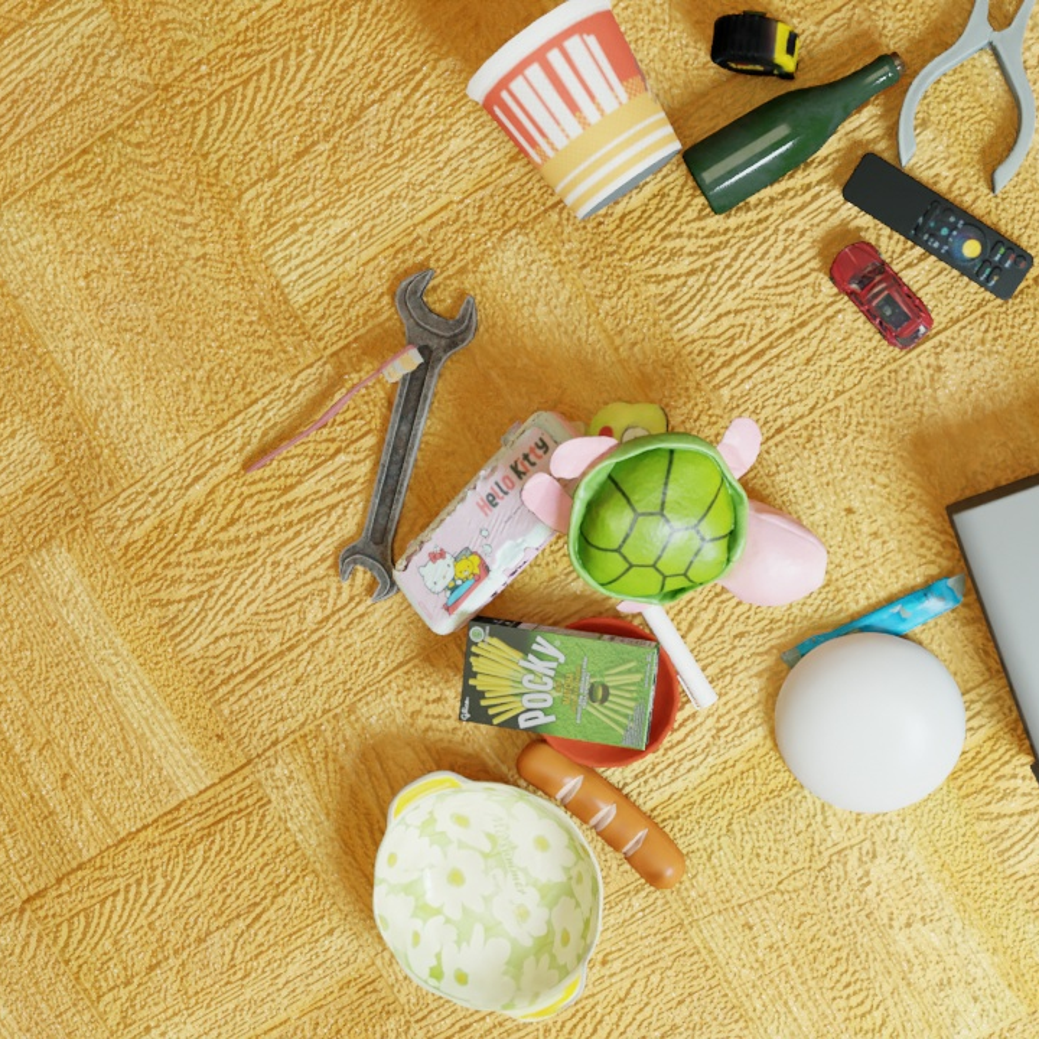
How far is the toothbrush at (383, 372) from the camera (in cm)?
106.7
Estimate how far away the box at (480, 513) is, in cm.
102.9
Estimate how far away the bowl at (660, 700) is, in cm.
105.9
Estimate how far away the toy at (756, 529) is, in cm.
98.0
